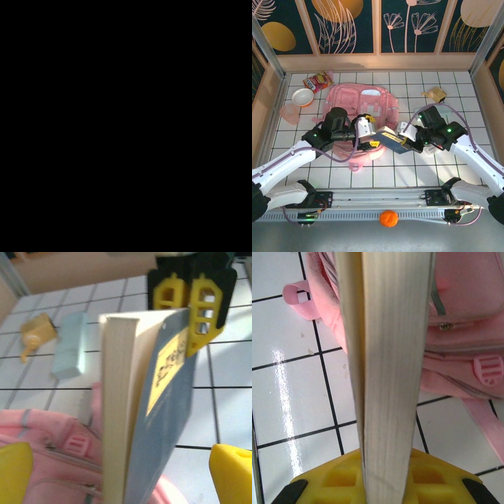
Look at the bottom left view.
1. Is the bag at (30, 436) at a distance of less than 5 inches from the tips of the gripper fingers? Answer yes or no.
No.
2. where's the book at (160, 410) from the tool tip, lateral vertical and depth
Right: 1.0 inches / up: 0.0 inches / forward: 1.4 inches.
